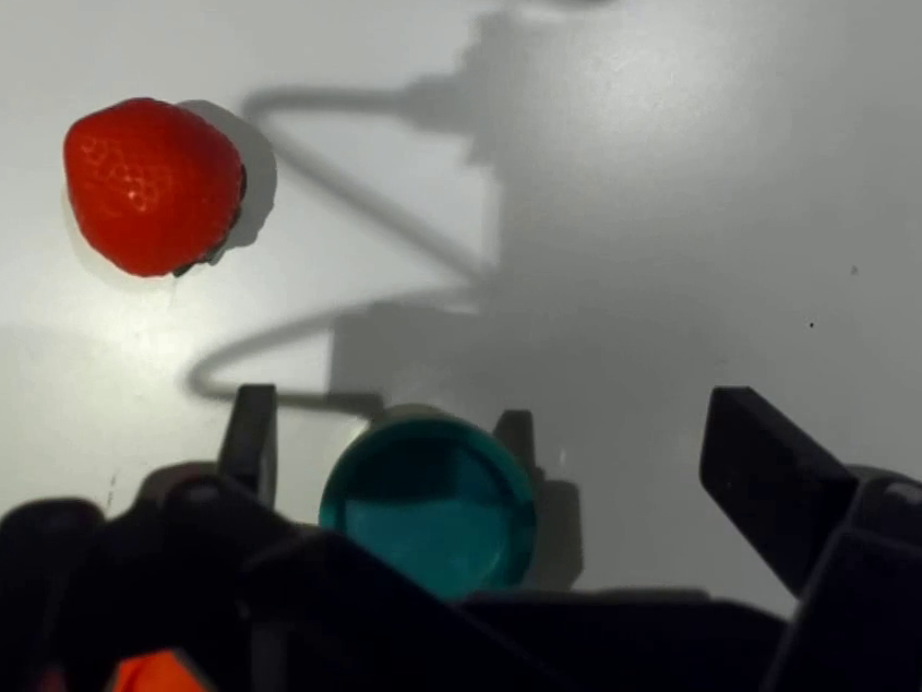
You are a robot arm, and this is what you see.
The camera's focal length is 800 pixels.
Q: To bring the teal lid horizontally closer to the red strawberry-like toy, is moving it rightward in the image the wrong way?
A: Yes.
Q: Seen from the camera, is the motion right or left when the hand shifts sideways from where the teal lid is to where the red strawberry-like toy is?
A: Left.
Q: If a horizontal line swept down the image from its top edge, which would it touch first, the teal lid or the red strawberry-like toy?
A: The red strawberry-like toy.
